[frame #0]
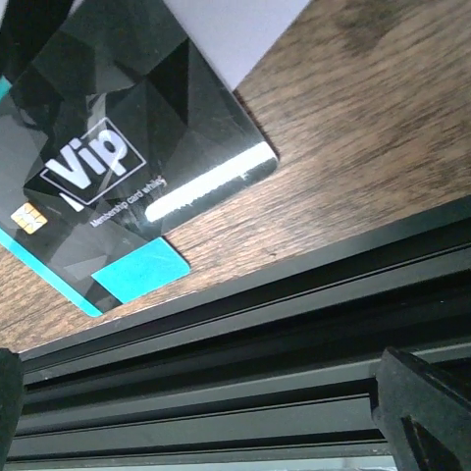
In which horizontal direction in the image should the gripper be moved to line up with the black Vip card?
left
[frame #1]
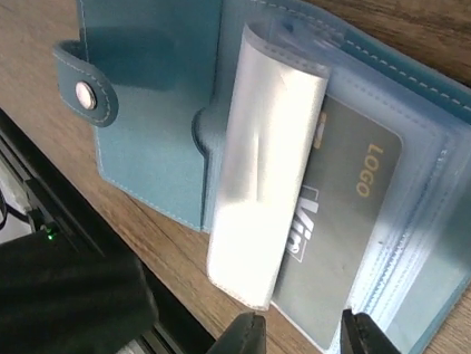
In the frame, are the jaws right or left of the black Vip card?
left
